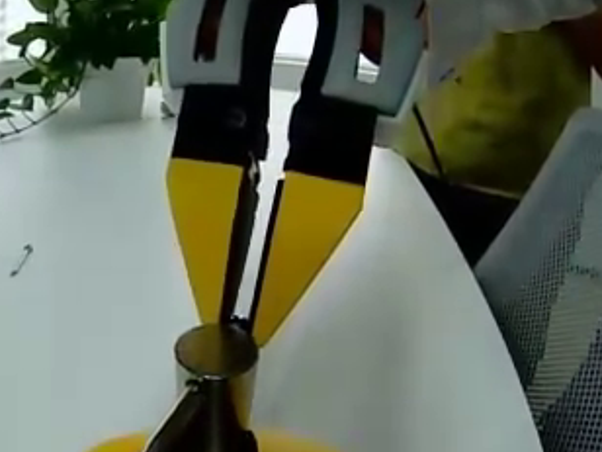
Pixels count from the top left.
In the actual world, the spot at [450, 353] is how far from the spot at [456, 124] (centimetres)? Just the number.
48.9
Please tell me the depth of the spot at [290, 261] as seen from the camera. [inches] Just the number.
4.1
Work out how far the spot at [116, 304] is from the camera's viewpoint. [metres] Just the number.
0.202
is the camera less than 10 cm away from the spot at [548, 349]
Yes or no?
No.
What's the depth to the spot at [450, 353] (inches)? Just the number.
8.1
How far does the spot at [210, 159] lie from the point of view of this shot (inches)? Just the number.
4.2
